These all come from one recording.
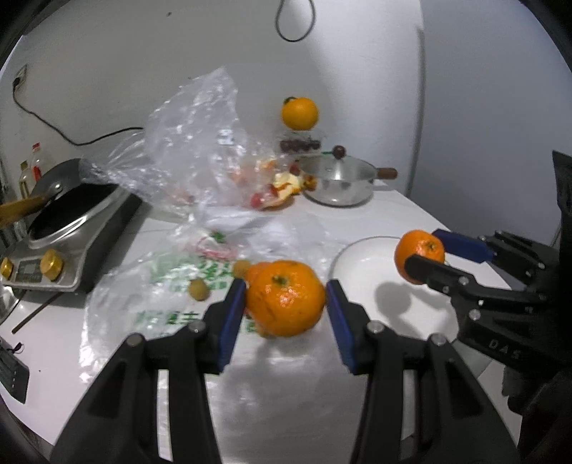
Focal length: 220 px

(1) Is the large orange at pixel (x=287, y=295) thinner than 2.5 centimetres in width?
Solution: no
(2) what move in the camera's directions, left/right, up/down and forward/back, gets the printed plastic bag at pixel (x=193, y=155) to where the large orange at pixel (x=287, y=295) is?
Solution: 14.6 centimetres right; 15.2 centimetres down; 21.1 centimetres back
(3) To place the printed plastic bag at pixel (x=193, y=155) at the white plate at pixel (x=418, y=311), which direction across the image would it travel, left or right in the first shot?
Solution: right
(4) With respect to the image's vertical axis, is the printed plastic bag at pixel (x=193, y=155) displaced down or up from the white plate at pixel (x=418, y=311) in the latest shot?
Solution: up
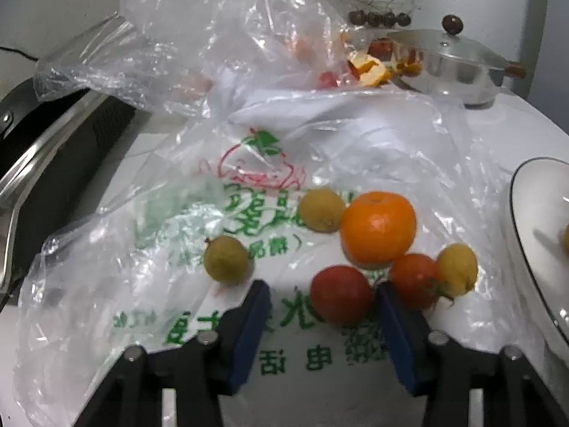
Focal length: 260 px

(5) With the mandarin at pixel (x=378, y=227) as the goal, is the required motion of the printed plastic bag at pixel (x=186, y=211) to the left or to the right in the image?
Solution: right
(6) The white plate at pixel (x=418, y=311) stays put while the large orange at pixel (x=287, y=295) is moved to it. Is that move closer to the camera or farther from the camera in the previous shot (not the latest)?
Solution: farther
